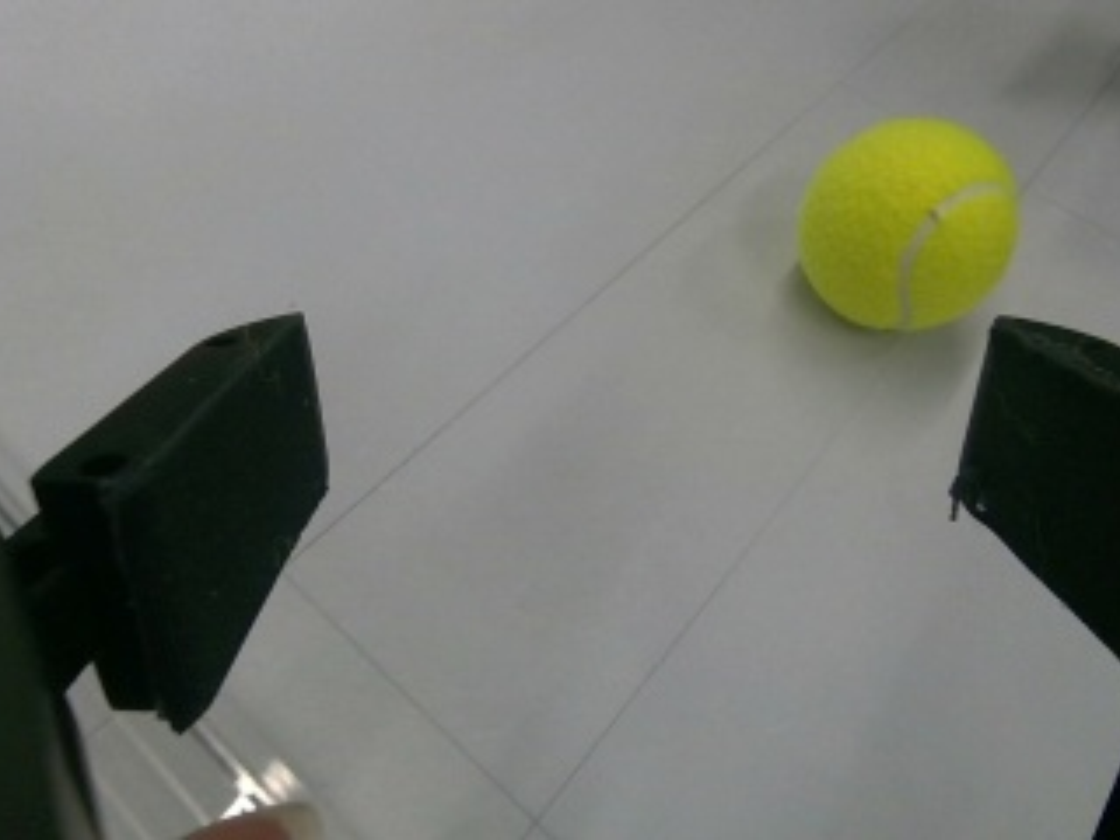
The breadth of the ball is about 62 mm.
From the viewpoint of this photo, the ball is 216 mm away.
